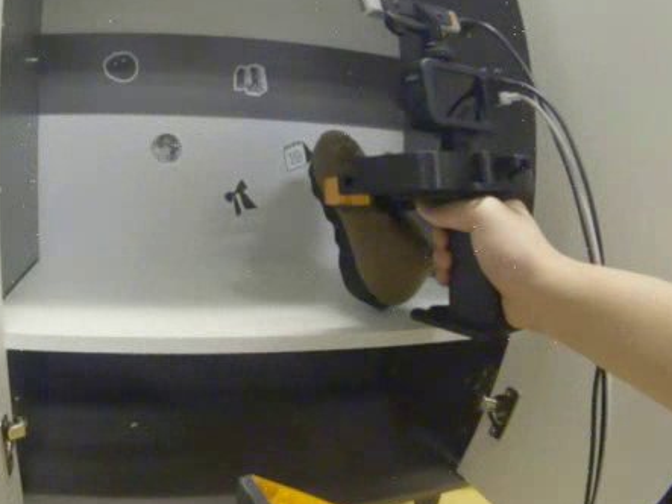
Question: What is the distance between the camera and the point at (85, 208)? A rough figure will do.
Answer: about 0.52 m

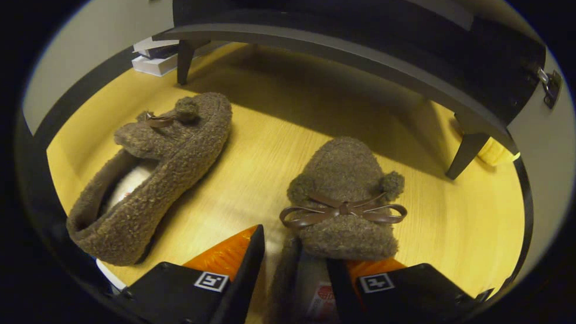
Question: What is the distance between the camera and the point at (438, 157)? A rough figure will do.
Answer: about 0.22 m

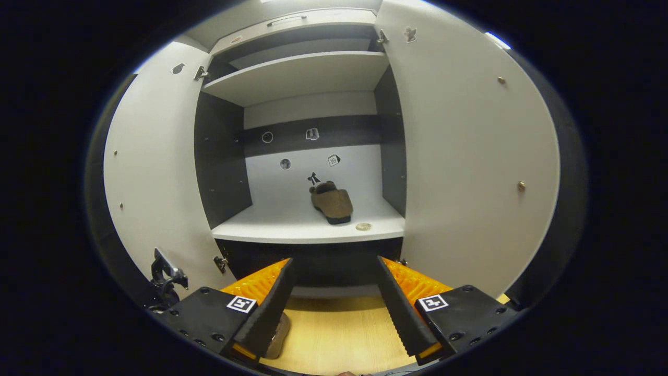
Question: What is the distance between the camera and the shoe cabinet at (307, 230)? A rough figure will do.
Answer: about 0.35 m

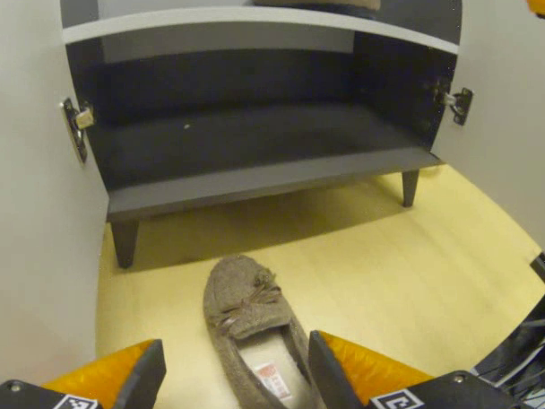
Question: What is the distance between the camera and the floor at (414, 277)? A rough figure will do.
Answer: about 0.31 m

